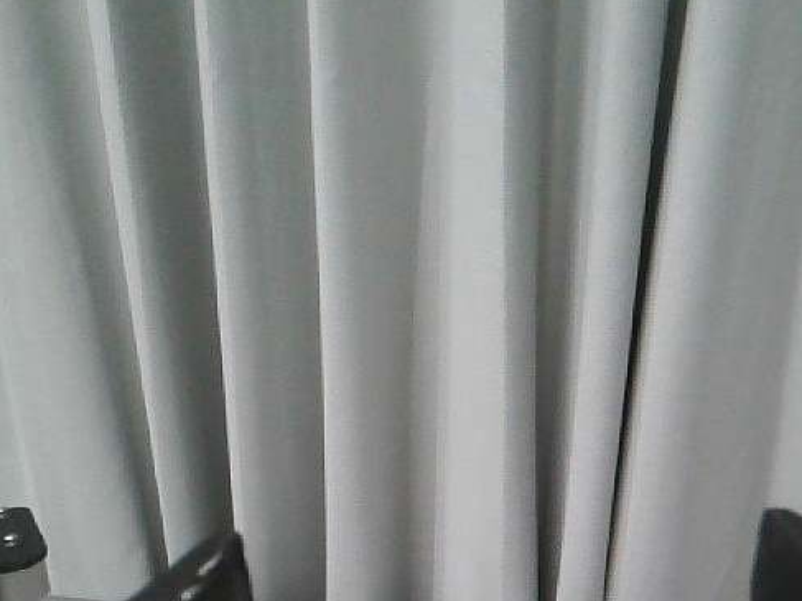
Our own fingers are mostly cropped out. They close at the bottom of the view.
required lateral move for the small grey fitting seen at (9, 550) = left
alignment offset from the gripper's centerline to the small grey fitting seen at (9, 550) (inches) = left: 9.1, down: 5.8
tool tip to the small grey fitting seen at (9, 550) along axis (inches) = 8.9
